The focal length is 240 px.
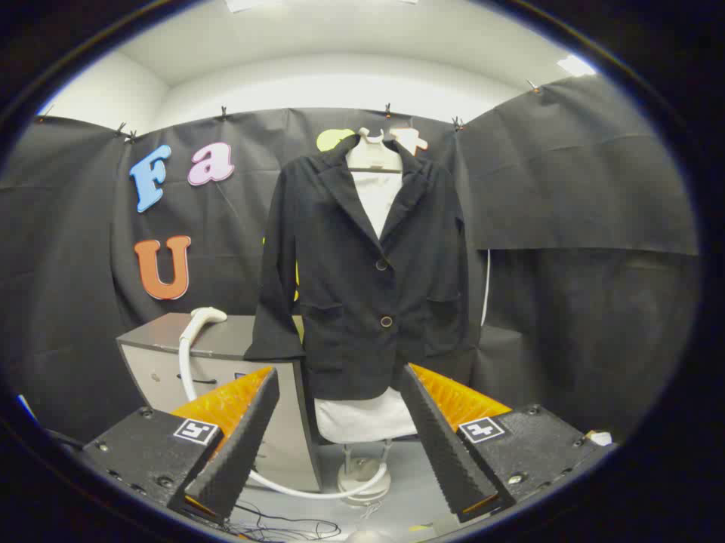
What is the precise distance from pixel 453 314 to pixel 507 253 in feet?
2.136

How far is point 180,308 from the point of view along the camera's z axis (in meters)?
0.744

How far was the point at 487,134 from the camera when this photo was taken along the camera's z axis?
0.808 meters

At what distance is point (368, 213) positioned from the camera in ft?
1.541

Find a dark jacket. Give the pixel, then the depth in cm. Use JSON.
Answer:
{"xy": [365, 278], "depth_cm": 45.3}

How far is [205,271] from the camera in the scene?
77.2 cm

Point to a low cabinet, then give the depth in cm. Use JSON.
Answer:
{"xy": [216, 362], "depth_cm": 39.7}

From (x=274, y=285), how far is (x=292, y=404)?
1.038 feet

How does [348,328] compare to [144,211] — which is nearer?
[348,328]

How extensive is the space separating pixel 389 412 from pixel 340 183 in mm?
548

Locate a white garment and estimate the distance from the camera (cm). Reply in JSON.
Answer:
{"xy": [365, 415], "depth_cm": 41.1}

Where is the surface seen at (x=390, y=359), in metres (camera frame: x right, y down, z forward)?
(0.057, 0.193, 0.437)

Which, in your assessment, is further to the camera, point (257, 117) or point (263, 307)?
point (257, 117)

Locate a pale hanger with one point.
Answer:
(374,154)

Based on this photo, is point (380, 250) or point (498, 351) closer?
point (380, 250)

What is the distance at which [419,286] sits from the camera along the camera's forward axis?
0.474 metres

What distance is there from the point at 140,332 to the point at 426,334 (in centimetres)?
70.0

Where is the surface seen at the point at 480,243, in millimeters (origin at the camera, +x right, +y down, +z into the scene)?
(519, -138, 969)

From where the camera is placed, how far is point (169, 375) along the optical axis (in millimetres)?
368

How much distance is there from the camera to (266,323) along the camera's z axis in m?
0.466

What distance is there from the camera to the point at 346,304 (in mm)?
440
